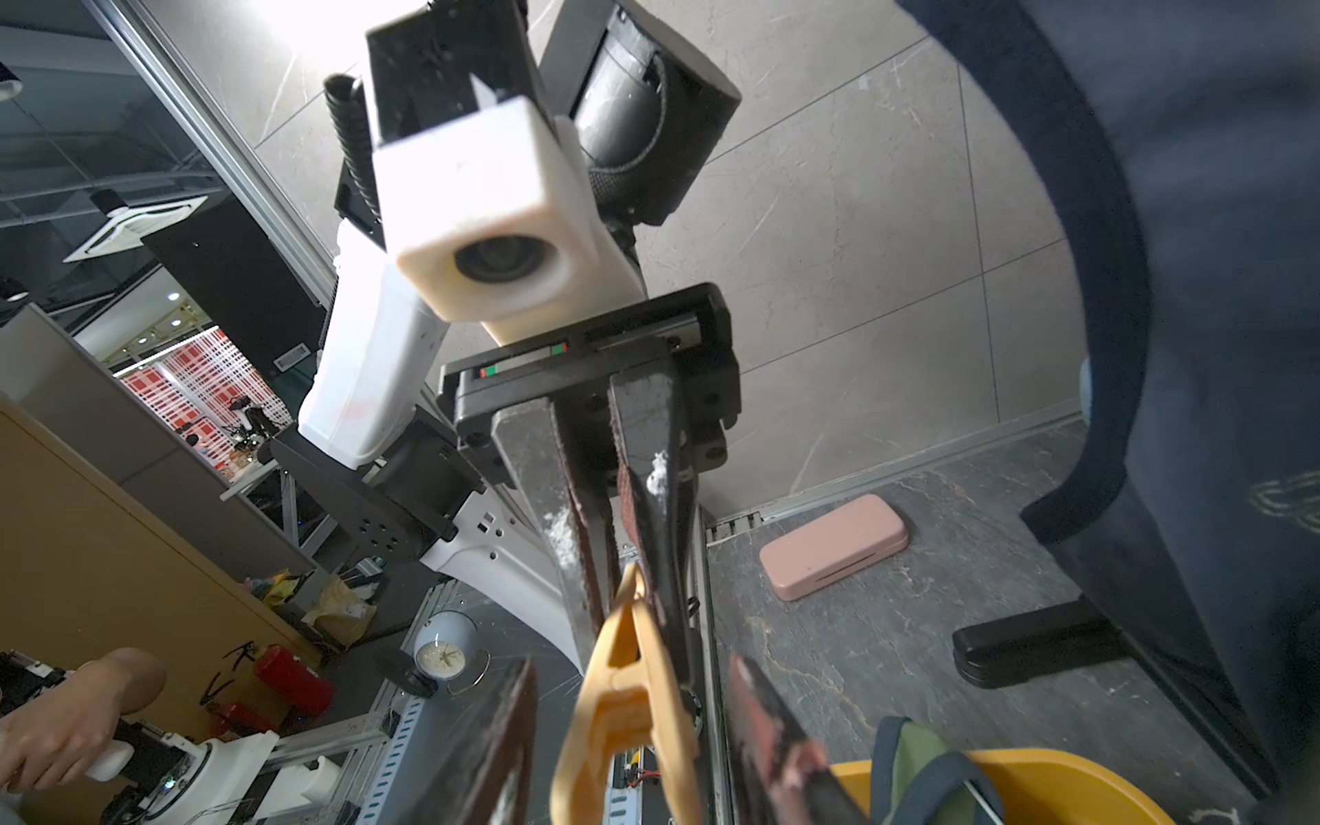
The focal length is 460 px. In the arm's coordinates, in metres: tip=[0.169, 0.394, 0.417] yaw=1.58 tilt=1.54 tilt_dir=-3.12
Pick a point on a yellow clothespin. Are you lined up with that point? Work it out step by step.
Yellow clothespin: pixel (639, 677)
Spot straight below the gripper: (644, 683)
Error right in the image ≈ -0.001 m
Error up in the image ≈ 0.003 m
Image right, in the arm's axes = (cos(yaw), sin(yaw)) = (cos(1.58), sin(1.58)) = (-0.009, 1.000)
Image up, in the arm's axes = (-sin(yaw), cos(yaw)) = (-1.000, -0.009)
Move = error right × image right + error up × image up = -0.001 × (-0.009, 1.000) + 0.003 × (-1.000, -0.009) = (-0.003, -0.001) m
Goal = tip + move = (0.169, 0.394) + (-0.003, -0.001) = (0.166, 0.393) m
Length of the move = √((-0.003)² + (-0.001)²) = 0.003 m
Lined up (within 0.02 m)? 0.003 < 0.02, so yes
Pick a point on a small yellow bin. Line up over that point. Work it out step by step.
Small yellow bin: pixel (1056, 788)
Spot straight below the gripper: (644, 683)
Error right in the image ≈ 0.141 m
Error up in the image ≈ 0.096 m (measured in the arm's xy plane; from this camera angle, the point appears below the landing spot)
Image right, in the arm's axes = (cos(yaw), sin(yaw)) = (cos(1.58), sin(1.58)) = (-0.009, 1.000)
Image up, in the arm's axes = (-sin(yaw), cos(yaw)) = (-1.000, -0.009)
Move = error right × image right + error up × image up = 0.141 × (-0.009, 1.000) + 0.096 × (-1.000, -0.009) = (-0.097, 0.140) m
Goal = tip + move = (0.169, 0.394) + (-0.097, 0.140) = (0.072, 0.534) m
Length of the move = √((-0.097)² + 0.140²) = 0.170 m
Lined up to begin with (within 0.02 m)? 0.170 ≥ 0.02, so no
